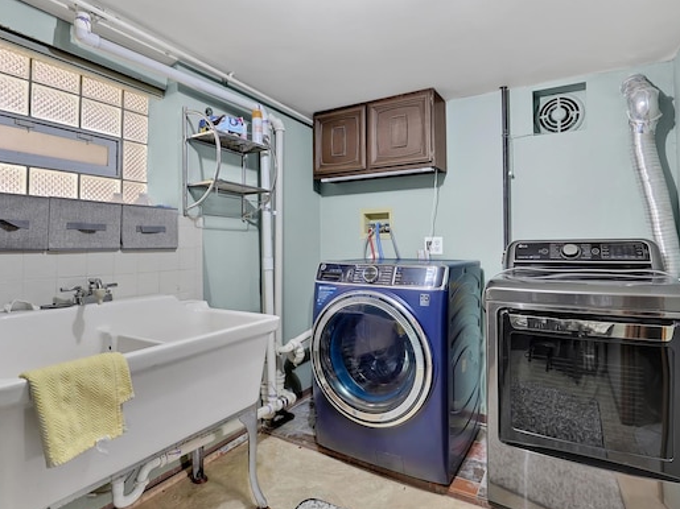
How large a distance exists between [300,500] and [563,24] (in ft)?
8.18

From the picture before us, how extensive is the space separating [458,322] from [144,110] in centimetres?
205

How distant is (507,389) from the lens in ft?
5.65

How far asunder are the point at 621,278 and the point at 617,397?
54 centimetres

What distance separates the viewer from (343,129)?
9.45 feet

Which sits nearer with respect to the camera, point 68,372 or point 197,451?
point 68,372

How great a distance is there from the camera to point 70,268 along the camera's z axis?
1.55 metres

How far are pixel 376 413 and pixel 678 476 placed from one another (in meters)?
1.15

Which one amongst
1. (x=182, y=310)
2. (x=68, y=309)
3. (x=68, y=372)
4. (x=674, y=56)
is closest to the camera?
(x=68, y=372)

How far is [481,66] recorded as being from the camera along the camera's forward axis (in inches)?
91.2

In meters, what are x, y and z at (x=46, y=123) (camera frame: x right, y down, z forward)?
(-1.30, -0.58, 1.67)

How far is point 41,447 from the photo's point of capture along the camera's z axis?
0.94 meters

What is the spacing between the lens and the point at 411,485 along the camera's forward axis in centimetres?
198

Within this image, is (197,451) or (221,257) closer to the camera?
(197,451)

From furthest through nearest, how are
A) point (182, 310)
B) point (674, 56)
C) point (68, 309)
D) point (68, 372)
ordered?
point (674, 56)
point (182, 310)
point (68, 309)
point (68, 372)

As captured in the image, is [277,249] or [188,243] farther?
[277,249]

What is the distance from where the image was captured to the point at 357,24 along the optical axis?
71.7 inches

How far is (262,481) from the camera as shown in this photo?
6.38 ft

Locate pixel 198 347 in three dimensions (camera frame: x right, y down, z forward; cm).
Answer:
(-47, 31, 128)

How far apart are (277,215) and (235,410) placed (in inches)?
54.2

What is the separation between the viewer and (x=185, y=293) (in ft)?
6.69

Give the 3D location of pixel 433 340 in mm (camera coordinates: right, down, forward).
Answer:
(437, 409, 1904)

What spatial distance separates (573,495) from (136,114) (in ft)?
8.78
